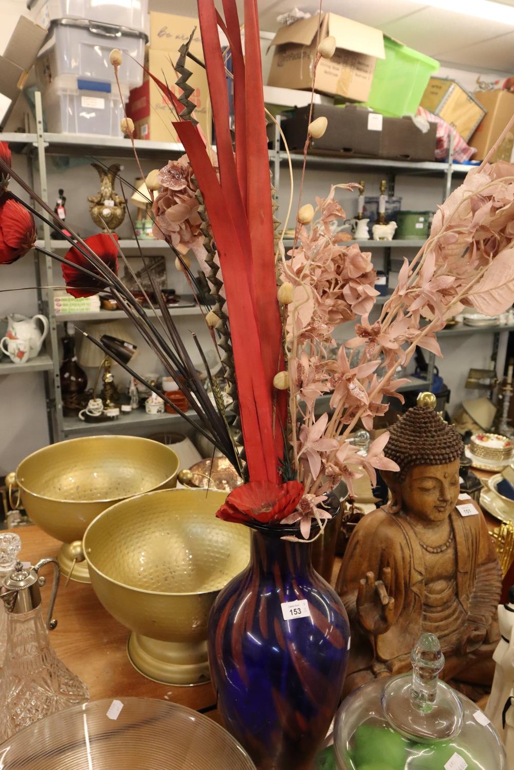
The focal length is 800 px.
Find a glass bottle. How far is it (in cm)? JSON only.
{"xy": [71, 376], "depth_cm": 319.7}
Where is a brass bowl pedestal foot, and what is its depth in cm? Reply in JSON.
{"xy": [169, 660], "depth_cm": 138.7}
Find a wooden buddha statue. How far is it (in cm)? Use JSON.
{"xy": [421, 563], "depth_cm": 132.9}
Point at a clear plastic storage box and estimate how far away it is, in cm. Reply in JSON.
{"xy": [90, 52], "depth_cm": 265.2}
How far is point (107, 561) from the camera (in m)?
1.462
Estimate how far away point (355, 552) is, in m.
1.355
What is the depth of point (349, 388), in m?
1.139
